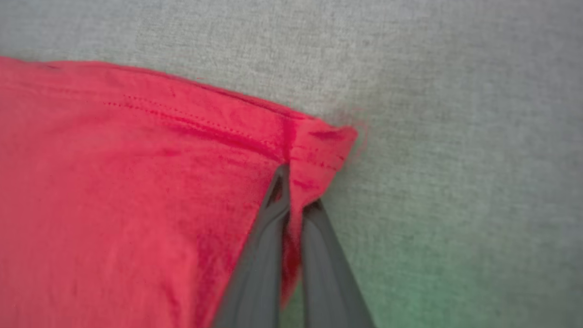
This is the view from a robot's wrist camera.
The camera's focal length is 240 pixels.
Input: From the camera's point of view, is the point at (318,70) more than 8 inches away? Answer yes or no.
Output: No.
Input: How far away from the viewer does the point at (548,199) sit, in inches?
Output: 3.3 inches.
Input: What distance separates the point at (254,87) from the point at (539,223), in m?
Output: 0.128 metres.
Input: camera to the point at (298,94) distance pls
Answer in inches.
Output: 4.3 inches.
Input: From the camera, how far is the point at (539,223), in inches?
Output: 3.4 inches.
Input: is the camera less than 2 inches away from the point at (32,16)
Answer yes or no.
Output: No.
